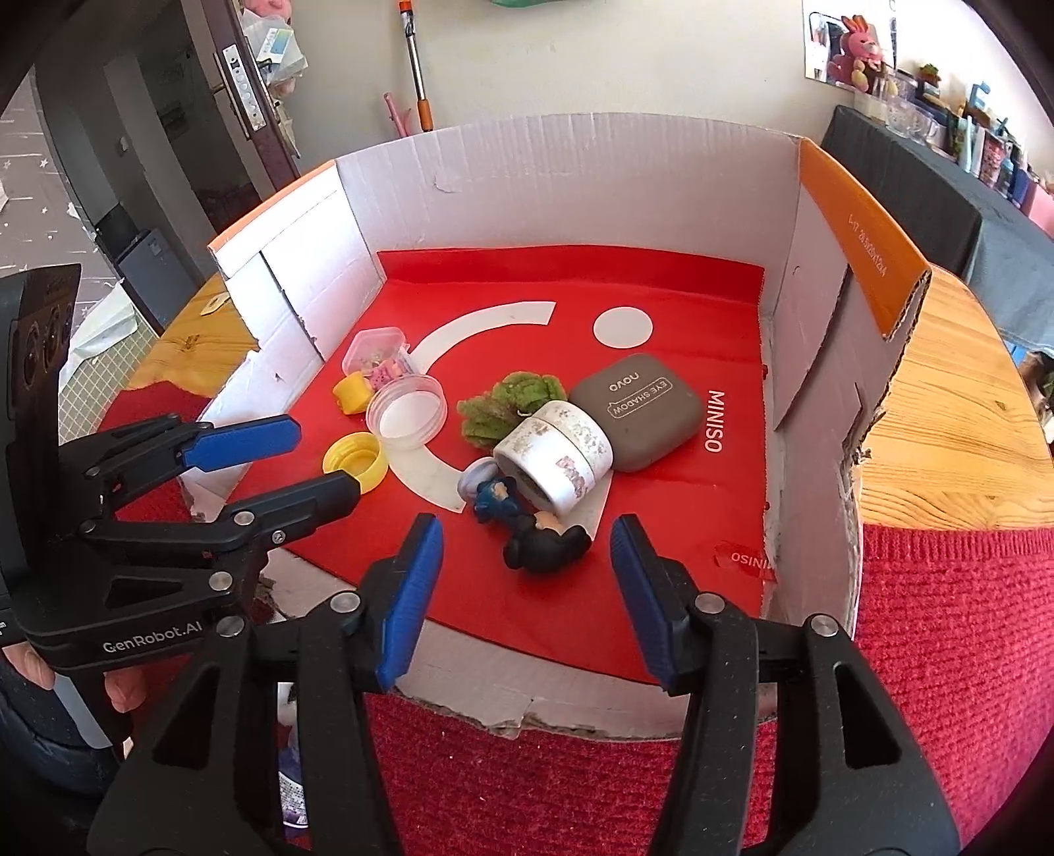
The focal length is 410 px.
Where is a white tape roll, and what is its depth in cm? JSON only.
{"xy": [551, 471], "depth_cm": 13.2}
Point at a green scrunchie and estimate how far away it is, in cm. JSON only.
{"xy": [492, 414], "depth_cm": 16.1}
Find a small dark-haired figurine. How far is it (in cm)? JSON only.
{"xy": [543, 545], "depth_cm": 12.8}
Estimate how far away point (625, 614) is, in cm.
12.3
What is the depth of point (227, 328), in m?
0.338
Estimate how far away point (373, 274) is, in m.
0.278
